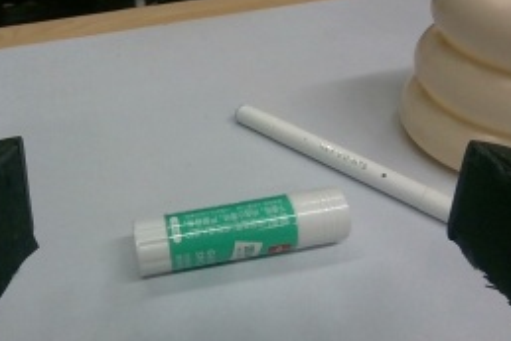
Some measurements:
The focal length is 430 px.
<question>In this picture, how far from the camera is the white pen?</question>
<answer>The z-distance from the camera to the white pen is 8.3 inches.</answer>
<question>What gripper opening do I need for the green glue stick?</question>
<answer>The green glue stick has a width of 0.9 inches.</answer>
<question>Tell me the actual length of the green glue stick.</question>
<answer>The longest measurement of the green glue stick is around 3.7 inches.</answer>
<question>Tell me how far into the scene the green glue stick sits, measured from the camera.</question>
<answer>The scene depth at the green glue stick is 7.4 inches.</answer>
